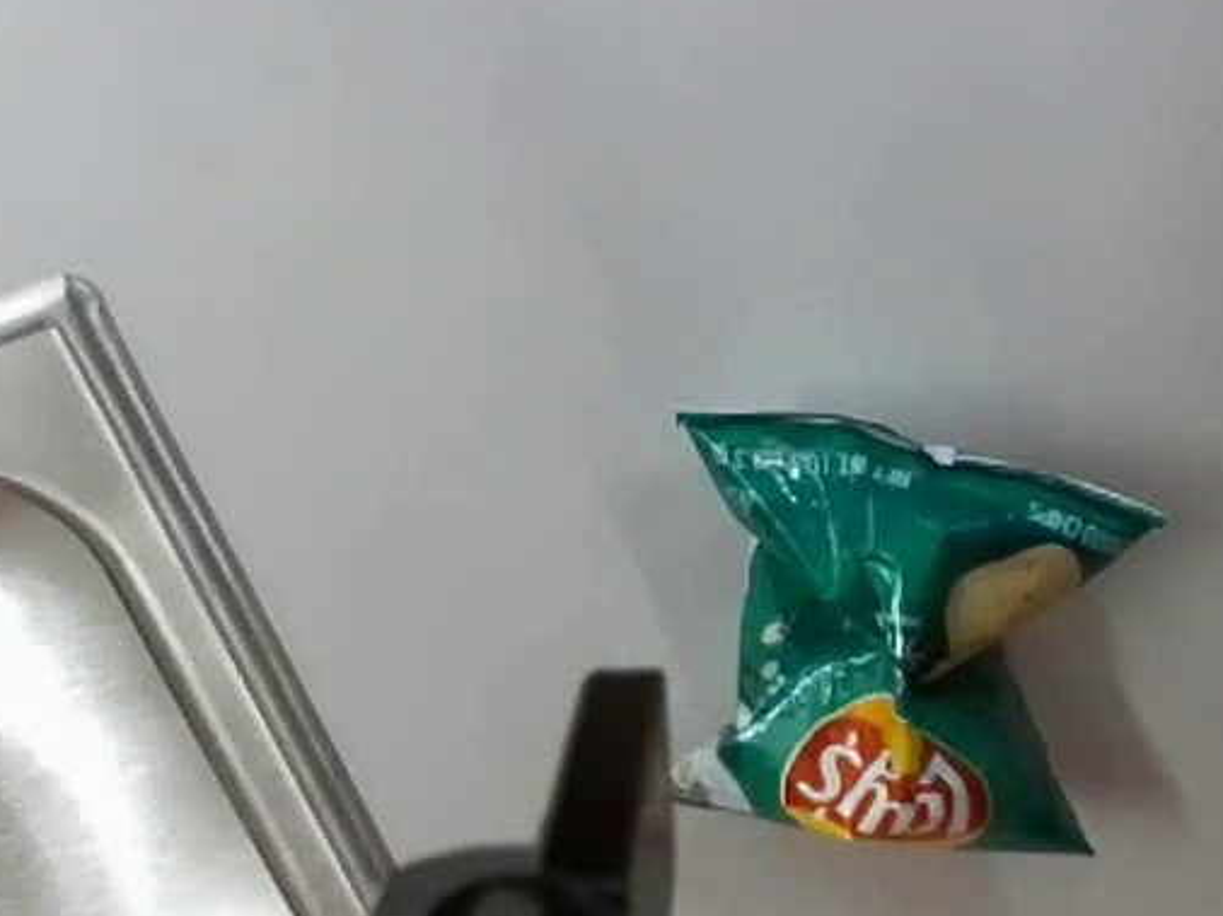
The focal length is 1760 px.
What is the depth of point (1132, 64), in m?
0.475
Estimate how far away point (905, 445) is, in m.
0.454
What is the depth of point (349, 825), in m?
0.534
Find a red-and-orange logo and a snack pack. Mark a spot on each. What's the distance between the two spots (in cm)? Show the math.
Red-and-orange logo: at (876, 781), depth ≈ 46.7 cm
Snack pack: at (919, 540), depth ≈ 44.2 cm
Difference in the image plane ≈ 6.5 cm
Depth difference = 46.7 - 44.2 = 2.5 cm
Straight-line distance = sqrt(difference in the image plane^2 + depth difference^2) = sqrt(6.5^2 + 2.5^2) = 7.0 cm
